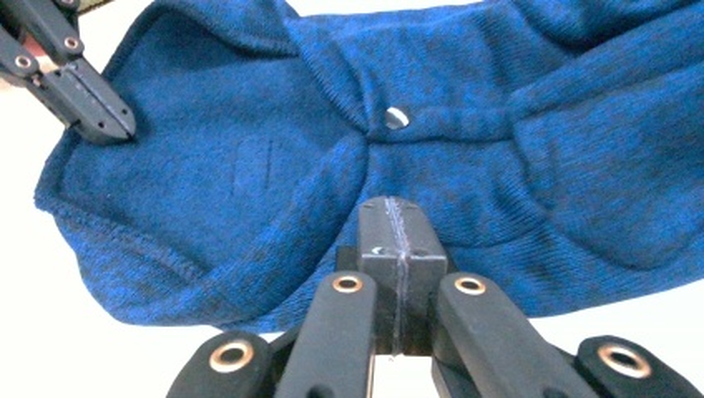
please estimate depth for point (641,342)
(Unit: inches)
~5 in
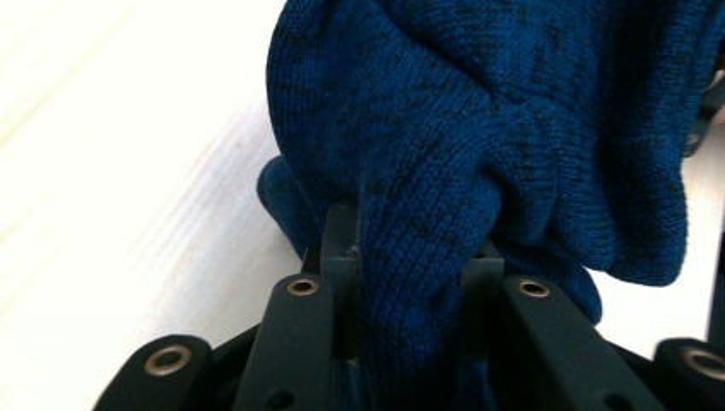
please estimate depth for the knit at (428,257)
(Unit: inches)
~3 in
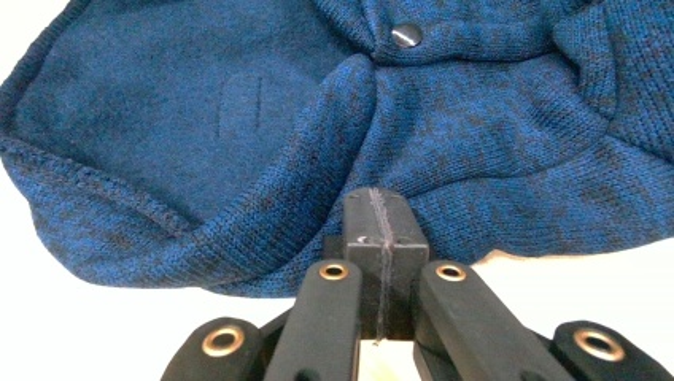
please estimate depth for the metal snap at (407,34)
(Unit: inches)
~5 in
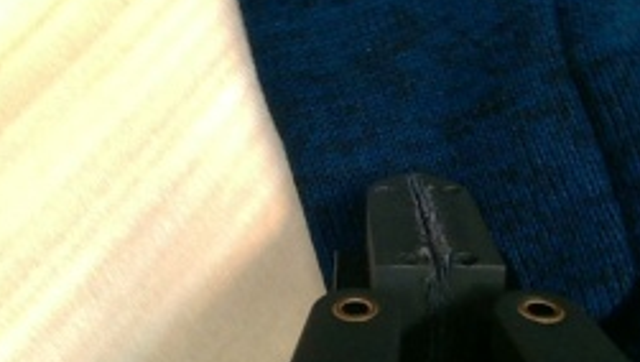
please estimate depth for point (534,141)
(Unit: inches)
~4 in
